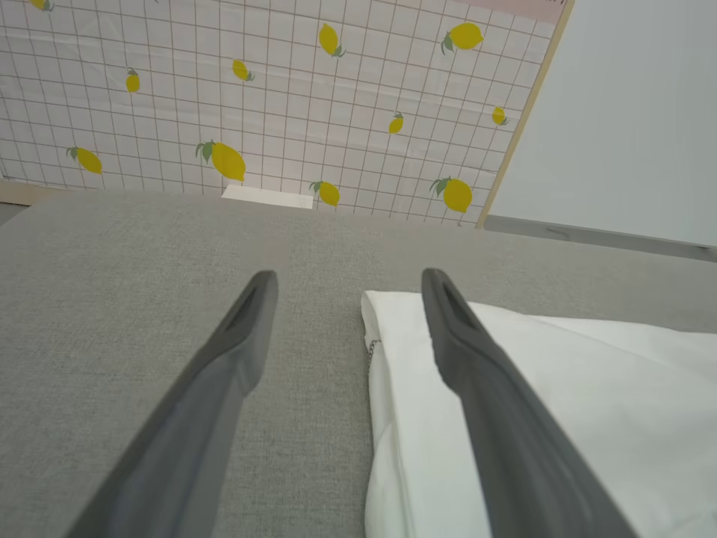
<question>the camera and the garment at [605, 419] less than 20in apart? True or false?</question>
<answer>true</answer>
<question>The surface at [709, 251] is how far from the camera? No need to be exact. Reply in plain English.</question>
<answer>The camera is separated from the surface at [709, 251] by 55in.</answer>
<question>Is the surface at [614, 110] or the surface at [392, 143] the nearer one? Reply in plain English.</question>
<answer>Of the surface at [392, 143] and the surface at [614, 110], the one nearer the lens is the surface at [392, 143].</answer>
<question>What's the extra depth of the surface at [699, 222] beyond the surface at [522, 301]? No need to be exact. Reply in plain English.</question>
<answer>In this image, the surface at [699, 222] is behind the surface at [522, 301] by roughly 37in.</answer>
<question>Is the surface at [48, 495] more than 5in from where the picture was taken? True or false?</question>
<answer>true</answer>
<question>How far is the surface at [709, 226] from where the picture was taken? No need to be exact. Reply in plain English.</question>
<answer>The estimated depth of the surface at [709, 226] from the camera is 52in.</answer>
